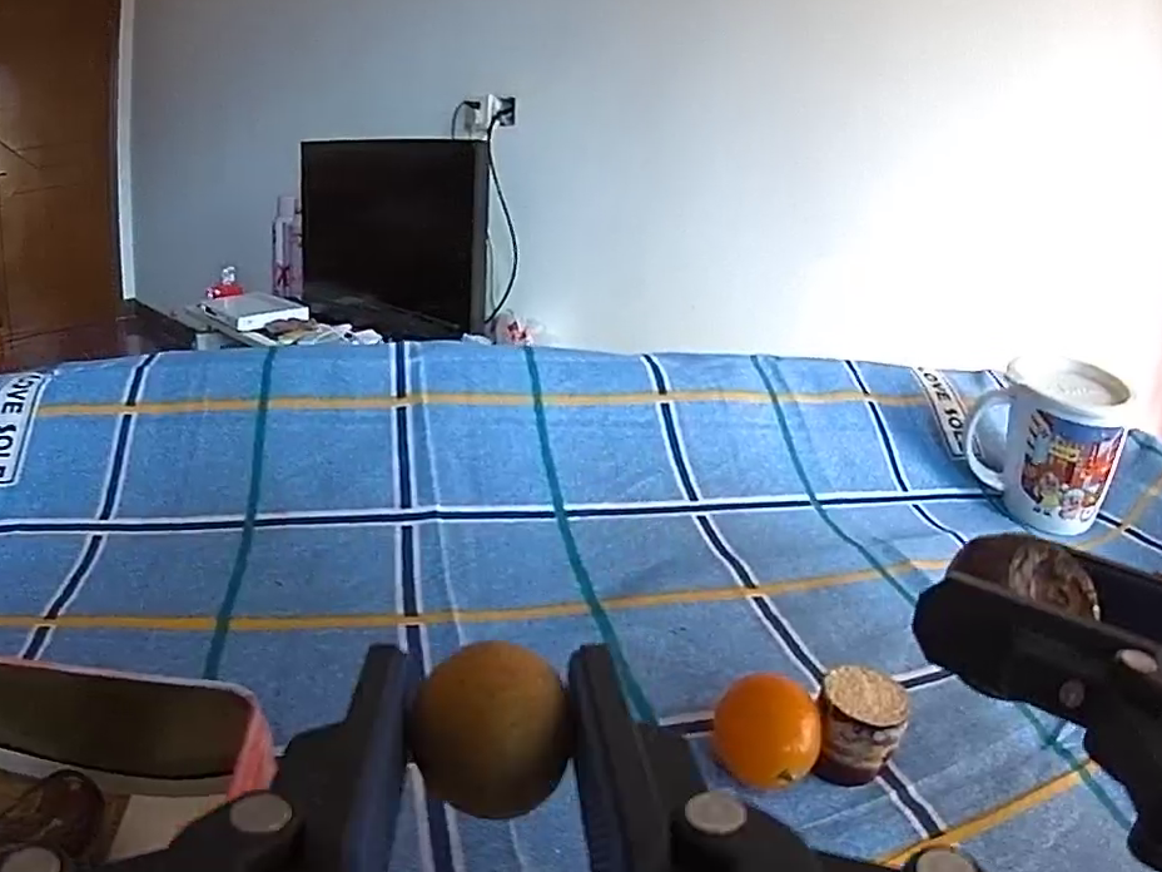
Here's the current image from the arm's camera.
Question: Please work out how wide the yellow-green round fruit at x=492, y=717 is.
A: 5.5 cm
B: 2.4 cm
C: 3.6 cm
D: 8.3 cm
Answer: B: 2.4 cm

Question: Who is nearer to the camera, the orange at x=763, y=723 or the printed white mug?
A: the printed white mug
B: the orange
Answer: B: the orange

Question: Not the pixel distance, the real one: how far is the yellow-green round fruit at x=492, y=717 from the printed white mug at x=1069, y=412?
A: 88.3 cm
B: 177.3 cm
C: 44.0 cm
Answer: C: 44.0 cm

